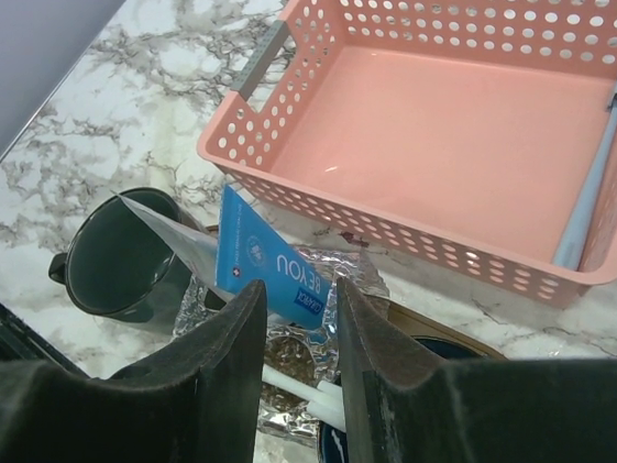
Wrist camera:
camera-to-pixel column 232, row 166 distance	32.3 cm.
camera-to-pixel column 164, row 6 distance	61.6 cm.
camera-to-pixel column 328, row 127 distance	41.1 cm.
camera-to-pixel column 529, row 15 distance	32.0 cm.
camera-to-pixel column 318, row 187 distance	38.7 cm.
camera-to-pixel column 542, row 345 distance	27.3 cm.
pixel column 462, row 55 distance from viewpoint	38.3 cm.
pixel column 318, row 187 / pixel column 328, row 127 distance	6.6 cm.
